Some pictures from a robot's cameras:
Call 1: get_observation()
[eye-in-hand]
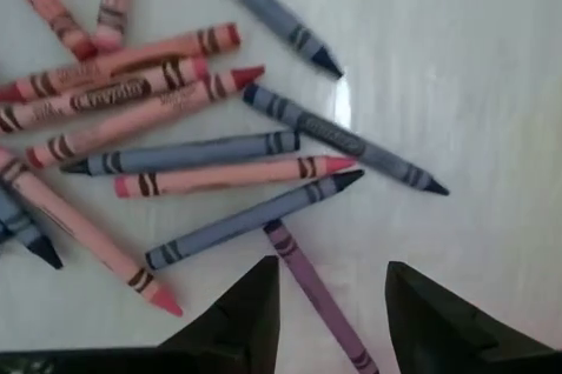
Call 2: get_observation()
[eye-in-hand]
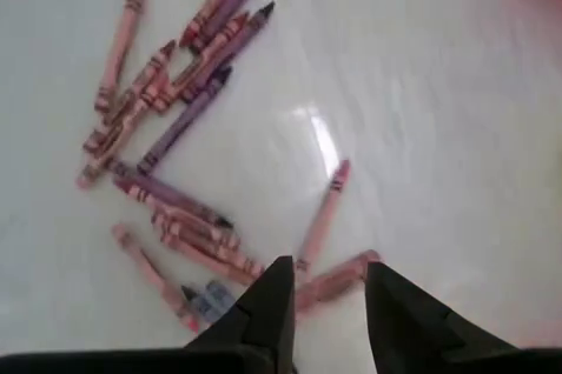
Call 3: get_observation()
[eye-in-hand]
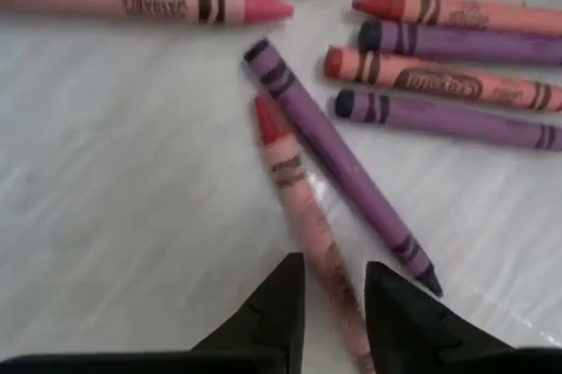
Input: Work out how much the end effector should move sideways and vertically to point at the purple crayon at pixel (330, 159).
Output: Left by 1 mm, up by 32 mm.
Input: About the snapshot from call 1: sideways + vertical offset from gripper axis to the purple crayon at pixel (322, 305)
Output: Left by 1 mm, down by 24 mm.
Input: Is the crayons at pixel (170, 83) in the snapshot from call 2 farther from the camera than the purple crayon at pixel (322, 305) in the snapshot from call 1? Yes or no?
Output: Yes.
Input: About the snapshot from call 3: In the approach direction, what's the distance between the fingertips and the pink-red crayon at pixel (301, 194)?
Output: Roughly 6 mm.
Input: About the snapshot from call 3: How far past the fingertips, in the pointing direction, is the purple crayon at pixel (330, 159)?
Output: Roughly 9 mm.
